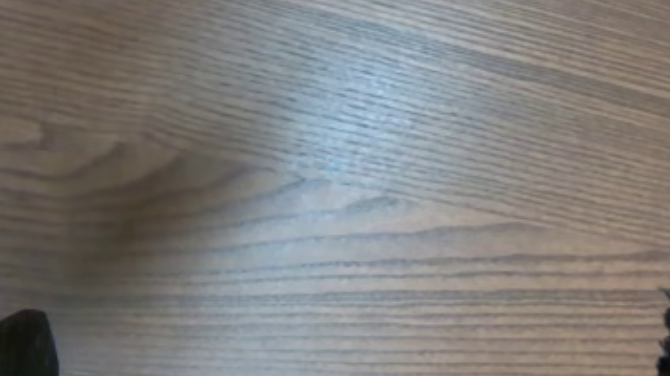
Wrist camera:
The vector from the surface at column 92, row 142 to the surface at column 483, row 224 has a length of twenty-two centimetres.
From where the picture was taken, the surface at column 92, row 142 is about thirty-two centimetres away.
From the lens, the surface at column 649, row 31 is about thirty-seven centimetres away.
